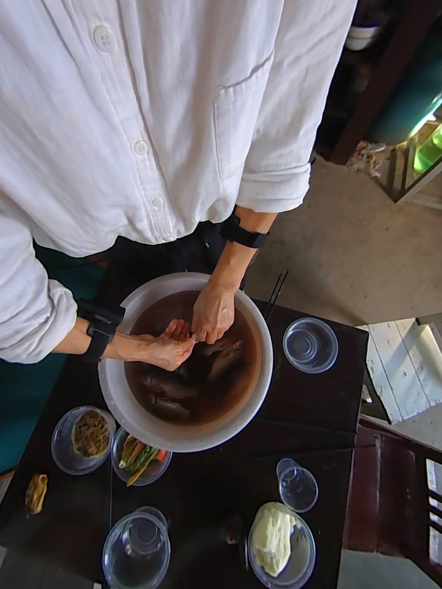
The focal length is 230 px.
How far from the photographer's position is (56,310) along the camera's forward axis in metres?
0.268

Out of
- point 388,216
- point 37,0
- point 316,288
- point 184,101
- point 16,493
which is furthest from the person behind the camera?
point 388,216

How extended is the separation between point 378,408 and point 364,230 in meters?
1.007

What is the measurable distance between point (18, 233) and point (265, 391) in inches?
16.18

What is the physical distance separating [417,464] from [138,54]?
1096 mm

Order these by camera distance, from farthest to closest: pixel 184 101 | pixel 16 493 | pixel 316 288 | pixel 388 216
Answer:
pixel 388 216, pixel 316 288, pixel 16 493, pixel 184 101

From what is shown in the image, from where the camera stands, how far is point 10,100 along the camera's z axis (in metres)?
0.130

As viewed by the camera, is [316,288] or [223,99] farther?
[316,288]

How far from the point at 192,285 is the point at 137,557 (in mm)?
530

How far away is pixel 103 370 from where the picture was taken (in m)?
0.421

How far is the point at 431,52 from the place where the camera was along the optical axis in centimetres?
106.6

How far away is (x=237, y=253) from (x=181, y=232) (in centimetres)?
9.4

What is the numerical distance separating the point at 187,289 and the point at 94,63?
389 millimetres

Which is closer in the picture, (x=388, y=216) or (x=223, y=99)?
(x=223, y=99)

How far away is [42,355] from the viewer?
255 millimetres

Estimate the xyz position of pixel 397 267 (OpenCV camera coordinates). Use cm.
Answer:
(96.3, -14.6, 125.4)

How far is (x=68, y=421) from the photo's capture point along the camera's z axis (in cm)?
46.9

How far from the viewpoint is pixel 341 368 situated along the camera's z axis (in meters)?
0.538

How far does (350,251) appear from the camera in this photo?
4.377ft

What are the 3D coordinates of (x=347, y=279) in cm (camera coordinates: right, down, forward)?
(70.4, -8.6, 127.8)

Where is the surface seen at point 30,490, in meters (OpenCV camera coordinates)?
(-0.386, 0.397, 0.465)

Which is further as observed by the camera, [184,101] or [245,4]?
[184,101]

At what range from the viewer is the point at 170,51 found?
147 mm
